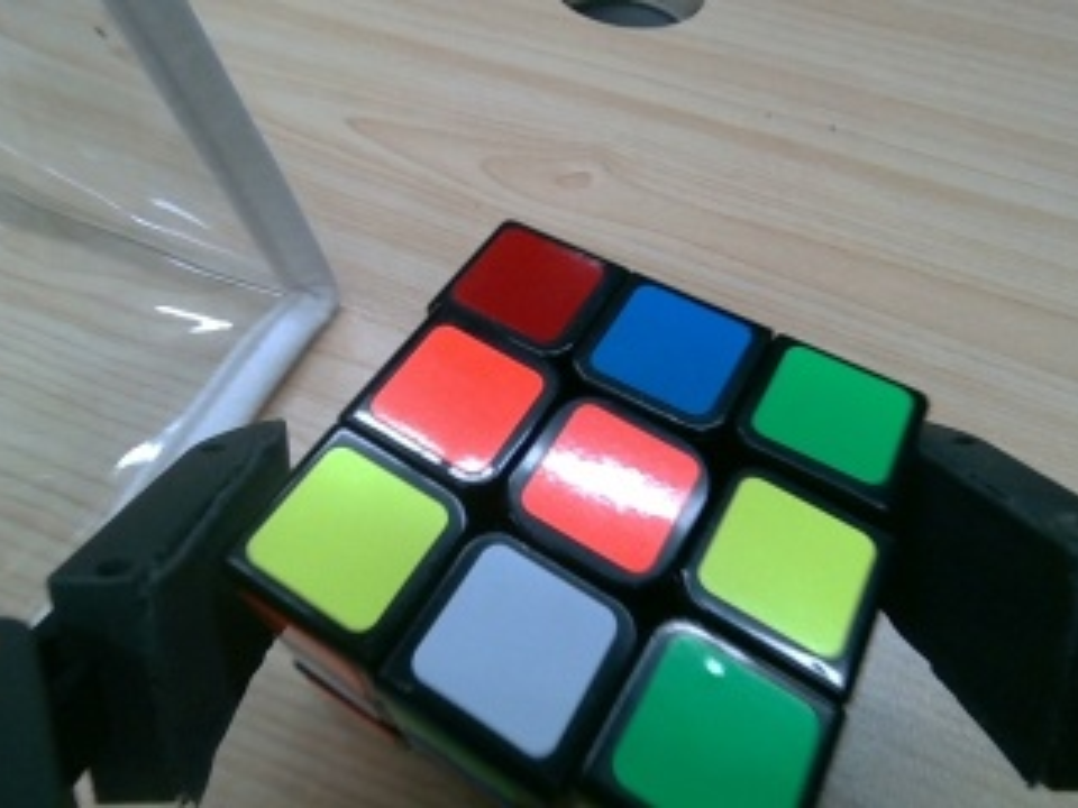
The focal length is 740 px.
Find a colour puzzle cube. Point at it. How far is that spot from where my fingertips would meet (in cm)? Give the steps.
Where the fingertips would meet: pixel (572, 446), depth ≈ 11.2 cm
Colour puzzle cube: pixel (560, 560), depth ≈ 6.7 cm
Ahead = object depth − fingertip depth = 6.7 − 11.2 = -4.5 cm
Right of the fingertips ≈ -0.5 cm
Down from the fingertips ≈ 0.8 cm
Straight-line distance = √(ahead² + right² + down²) = √((-4.5)² + (-0.5)² + 0.8²) = 4.6 cm
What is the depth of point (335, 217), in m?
0.17
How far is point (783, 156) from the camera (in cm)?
19.3
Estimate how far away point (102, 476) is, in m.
0.13
